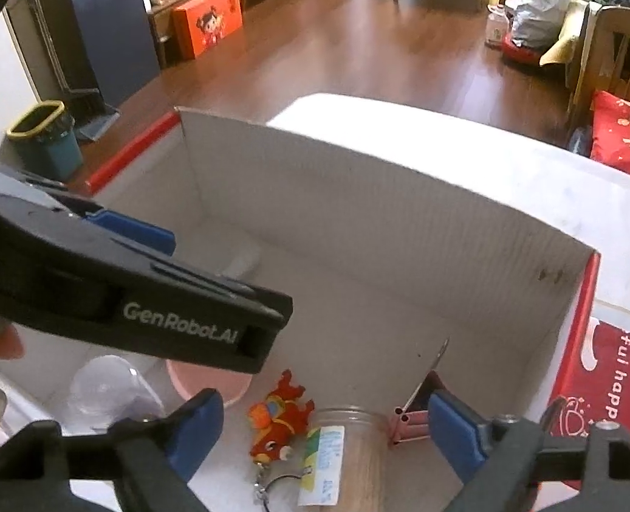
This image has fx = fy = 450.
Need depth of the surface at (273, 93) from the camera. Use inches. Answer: 75.3 inches.
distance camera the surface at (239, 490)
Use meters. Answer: 0.226 meters.
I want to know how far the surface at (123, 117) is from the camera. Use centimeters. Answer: 189.0 centimeters.
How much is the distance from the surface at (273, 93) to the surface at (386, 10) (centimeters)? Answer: 127.1 centimeters.
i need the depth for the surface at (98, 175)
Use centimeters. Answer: 25.0 centimeters.
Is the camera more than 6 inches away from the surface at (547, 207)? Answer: Yes.
